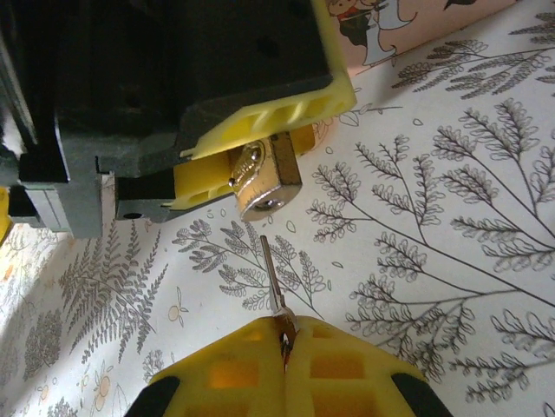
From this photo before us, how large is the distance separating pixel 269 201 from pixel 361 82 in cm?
8.4

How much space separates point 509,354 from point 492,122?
6.9cm

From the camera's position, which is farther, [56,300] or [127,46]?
[56,300]

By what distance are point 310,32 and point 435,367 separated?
0.095 metres

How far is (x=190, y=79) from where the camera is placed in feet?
0.208

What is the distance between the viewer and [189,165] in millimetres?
106

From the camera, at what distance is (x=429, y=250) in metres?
0.107

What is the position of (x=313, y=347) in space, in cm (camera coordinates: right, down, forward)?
(0.7, 3.0, 7.4)

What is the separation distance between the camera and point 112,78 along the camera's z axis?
6.1cm

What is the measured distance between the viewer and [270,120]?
0.282ft

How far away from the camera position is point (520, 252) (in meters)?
0.092

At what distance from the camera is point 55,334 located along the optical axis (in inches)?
10.14

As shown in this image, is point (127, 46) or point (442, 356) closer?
point (127, 46)

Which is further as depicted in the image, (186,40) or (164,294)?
(164,294)

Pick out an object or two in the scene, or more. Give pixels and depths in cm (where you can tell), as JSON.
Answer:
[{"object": "fern-print counter", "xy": [451, 217], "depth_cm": 10.6}, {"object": "key", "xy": [272, 276]}, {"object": "padlock", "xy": [264, 184], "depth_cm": 9.2}]

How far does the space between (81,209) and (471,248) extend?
0.356 feet

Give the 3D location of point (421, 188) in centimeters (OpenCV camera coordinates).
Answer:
(4.9, -0.7, 11.6)

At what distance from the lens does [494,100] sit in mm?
110
